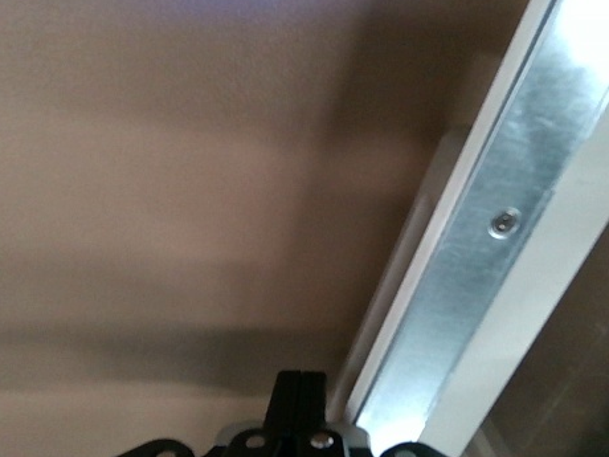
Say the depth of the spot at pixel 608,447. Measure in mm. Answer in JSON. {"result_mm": 205}
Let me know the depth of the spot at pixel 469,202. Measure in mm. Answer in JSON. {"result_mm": 96}
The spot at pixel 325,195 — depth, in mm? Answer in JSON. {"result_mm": 141}
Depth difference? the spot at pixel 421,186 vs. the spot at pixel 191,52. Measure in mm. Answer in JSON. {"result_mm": 26}
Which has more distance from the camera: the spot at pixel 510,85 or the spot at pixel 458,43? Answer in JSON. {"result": "spot at pixel 458,43"}
